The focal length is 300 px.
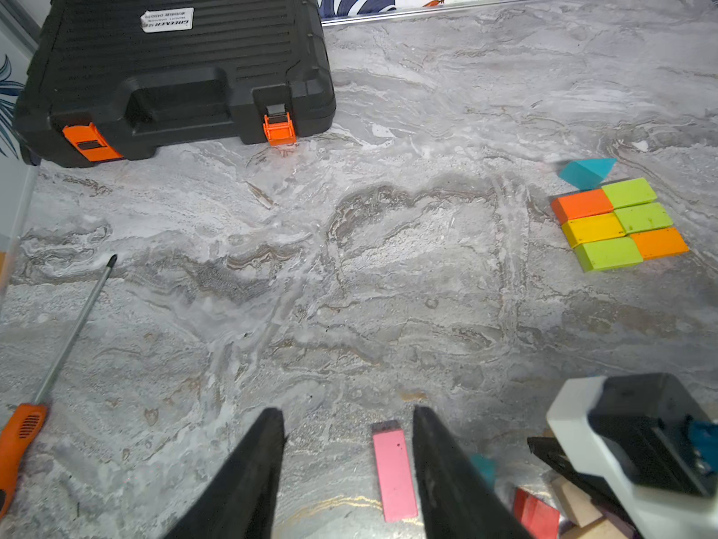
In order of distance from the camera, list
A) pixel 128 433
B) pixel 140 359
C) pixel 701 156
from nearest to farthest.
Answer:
pixel 128 433, pixel 140 359, pixel 701 156

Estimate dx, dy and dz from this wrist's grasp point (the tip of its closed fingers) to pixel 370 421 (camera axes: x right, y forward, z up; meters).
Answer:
(0.014, 0.202, -0.091)

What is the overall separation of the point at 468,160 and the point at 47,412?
21.18 inches

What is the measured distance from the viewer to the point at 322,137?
0.41 m

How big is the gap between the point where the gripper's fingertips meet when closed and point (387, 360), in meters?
0.23

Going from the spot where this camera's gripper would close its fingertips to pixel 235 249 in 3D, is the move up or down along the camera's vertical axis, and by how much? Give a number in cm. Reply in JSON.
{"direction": "up", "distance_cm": 6.8}

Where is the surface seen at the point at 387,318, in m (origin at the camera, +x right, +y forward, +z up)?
(0.030, 0.332, -0.049)

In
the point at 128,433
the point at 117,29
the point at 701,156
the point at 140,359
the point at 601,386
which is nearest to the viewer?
the point at 601,386

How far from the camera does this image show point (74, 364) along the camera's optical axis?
30.5cm

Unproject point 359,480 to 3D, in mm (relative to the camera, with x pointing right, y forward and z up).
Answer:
(0, 283, -179)

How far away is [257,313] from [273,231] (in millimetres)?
93

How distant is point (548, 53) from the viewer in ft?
1.57

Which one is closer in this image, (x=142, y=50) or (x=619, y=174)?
(x=142, y=50)

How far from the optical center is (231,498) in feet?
0.20

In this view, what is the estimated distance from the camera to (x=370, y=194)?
0.38 m

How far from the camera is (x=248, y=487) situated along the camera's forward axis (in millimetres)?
67

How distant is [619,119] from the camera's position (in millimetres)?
437

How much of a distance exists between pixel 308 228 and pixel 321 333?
0.12 metres

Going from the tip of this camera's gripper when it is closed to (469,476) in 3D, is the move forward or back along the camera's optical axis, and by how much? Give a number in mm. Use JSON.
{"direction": "back", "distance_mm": 28}

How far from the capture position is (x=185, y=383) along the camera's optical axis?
11.94 inches

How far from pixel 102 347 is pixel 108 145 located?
0.733 ft

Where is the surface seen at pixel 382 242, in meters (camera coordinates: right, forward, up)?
(0.027, 0.362, 0.032)

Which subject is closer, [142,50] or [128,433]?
[128,433]

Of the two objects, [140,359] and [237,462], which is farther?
[140,359]

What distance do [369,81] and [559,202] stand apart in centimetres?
31.0

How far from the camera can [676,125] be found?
435 millimetres

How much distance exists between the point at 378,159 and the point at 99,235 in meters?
0.36
